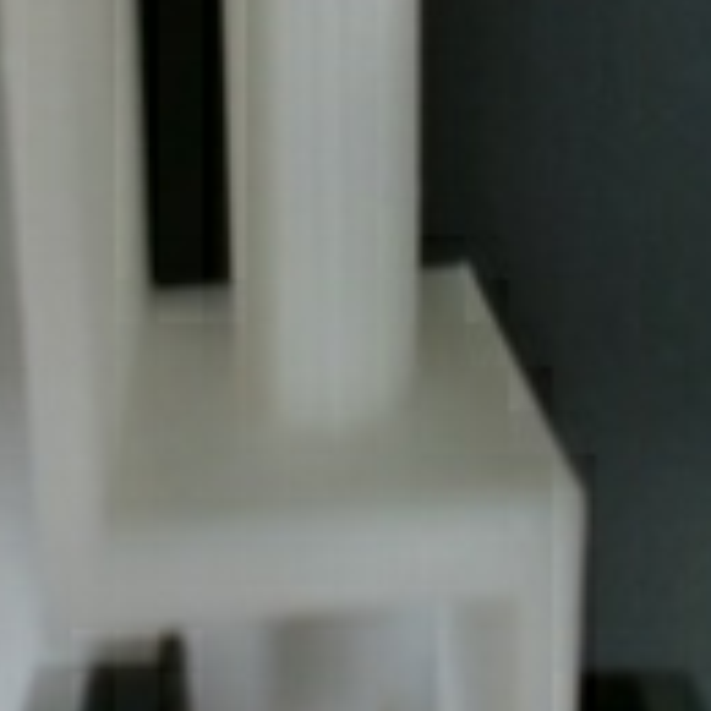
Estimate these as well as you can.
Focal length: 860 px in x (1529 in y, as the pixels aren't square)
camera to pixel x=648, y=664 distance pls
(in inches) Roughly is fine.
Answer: 4
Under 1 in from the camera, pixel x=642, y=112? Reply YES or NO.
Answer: NO.
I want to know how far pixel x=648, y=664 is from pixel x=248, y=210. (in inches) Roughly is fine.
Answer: 2
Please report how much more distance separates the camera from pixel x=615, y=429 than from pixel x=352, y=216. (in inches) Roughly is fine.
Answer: 1
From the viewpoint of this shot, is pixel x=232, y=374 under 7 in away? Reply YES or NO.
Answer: YES.
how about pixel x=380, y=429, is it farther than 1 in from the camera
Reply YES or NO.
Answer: YES.
